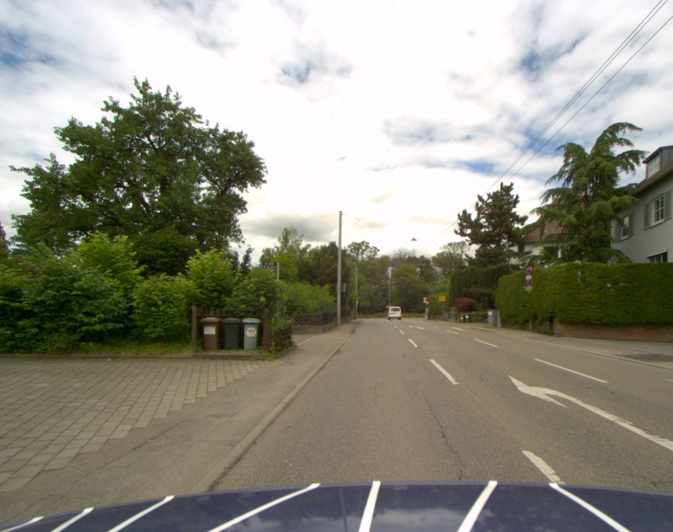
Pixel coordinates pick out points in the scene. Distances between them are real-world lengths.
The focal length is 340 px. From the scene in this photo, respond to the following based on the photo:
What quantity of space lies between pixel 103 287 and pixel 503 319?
22310mm

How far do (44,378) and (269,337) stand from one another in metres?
4.52

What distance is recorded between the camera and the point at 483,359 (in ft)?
30.0

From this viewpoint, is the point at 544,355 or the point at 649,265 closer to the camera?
the point at 544,355

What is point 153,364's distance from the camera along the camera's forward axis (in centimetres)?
880

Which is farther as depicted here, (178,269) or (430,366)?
(178,269)

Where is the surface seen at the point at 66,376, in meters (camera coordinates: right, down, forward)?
(-5.41, 2.29, 7.47)

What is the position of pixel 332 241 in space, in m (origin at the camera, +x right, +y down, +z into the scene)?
(-0.09, -2.03, 31.96)

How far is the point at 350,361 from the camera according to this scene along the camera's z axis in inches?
408

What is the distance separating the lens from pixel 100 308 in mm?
9086

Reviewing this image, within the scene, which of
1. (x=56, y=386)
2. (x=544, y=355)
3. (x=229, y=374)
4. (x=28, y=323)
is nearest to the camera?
(x=56, y=386)

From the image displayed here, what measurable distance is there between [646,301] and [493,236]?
53.9ft

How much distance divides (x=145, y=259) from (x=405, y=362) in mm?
10904

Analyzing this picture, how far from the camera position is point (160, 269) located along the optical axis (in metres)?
14.6

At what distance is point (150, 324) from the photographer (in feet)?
31.0

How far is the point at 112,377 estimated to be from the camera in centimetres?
758

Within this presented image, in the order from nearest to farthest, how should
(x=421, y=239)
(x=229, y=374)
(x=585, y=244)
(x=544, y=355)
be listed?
(x=229, y=374)
(x=544, y=355)
(x=585, y=244)
(x=421, y=239)

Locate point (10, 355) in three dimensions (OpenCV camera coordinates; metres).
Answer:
(-7.10, 2.04, 8.35)

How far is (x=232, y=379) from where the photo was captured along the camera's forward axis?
770 cm

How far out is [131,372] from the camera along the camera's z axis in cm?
805

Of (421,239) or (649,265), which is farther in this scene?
(421,239)

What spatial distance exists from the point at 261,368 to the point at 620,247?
78.0 feet

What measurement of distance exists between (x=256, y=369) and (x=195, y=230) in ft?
35.0
